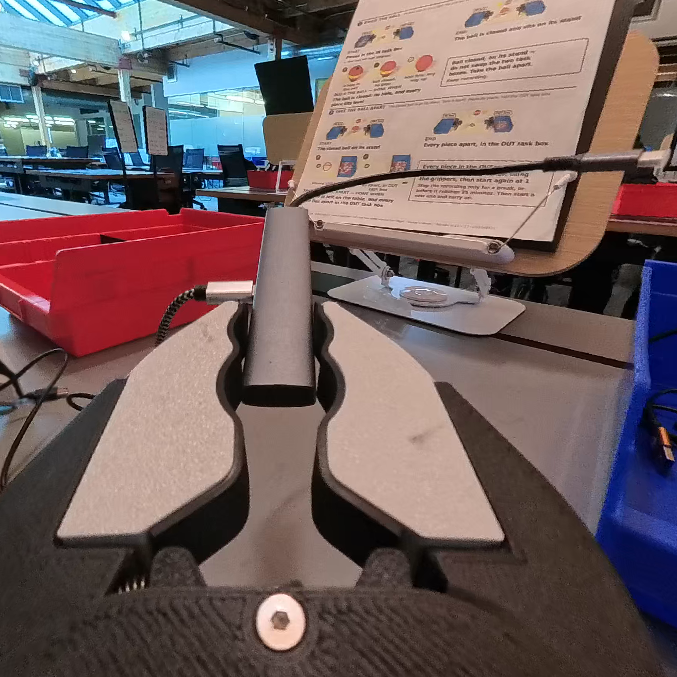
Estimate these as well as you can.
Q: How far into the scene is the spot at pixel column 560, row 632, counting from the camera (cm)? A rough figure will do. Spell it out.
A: six centimetres
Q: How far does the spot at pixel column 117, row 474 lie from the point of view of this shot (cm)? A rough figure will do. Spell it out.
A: seven centimetres
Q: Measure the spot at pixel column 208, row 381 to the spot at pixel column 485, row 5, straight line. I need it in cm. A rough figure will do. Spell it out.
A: fifty-six centimetres
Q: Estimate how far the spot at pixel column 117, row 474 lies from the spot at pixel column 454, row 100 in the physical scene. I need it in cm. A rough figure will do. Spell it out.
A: fifty-one centimetres
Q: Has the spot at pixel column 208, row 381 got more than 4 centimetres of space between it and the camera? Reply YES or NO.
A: YES
